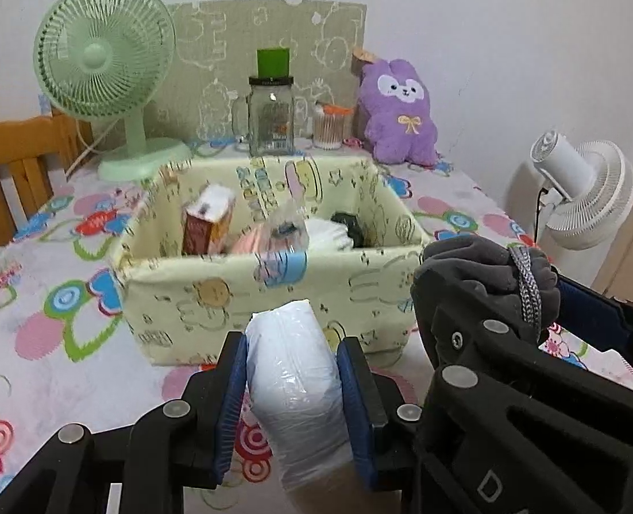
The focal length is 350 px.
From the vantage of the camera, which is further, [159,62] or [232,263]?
[159,62]

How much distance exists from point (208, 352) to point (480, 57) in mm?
773

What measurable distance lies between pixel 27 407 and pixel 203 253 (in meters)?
0.188

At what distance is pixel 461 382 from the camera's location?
0.057 m

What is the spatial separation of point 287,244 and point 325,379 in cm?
15.8

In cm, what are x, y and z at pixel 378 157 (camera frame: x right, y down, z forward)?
(10.7, -17.0, 58.4)

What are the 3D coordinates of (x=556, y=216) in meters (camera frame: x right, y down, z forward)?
(0.565, -0.091, 0.685)

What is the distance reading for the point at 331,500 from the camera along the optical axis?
0.085m

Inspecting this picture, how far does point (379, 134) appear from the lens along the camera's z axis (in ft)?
1.885

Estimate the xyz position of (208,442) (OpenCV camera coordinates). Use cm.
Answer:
(-2.2, 4.0, 6.6)

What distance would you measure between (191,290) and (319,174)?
0.177m

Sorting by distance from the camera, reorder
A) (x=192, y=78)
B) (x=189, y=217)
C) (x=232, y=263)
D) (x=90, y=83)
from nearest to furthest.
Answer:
(x=232, y=263) → (x=189, y=217) → (x=90, y=83) → (x=192, y=78)

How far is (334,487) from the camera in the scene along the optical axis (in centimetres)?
8.6

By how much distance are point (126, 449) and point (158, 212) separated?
228 millimetres

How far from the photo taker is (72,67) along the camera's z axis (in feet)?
1.103

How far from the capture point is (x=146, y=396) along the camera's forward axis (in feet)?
0.697

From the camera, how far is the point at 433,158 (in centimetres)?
59.1

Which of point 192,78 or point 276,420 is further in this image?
point 192,78

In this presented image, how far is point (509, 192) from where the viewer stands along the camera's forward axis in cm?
83.9

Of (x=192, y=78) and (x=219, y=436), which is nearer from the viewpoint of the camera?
(x=219, y=436)

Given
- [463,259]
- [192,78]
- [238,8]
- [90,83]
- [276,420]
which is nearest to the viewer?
[276,420]

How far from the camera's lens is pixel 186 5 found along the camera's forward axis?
0.494 m

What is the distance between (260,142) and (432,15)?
0.449 meters
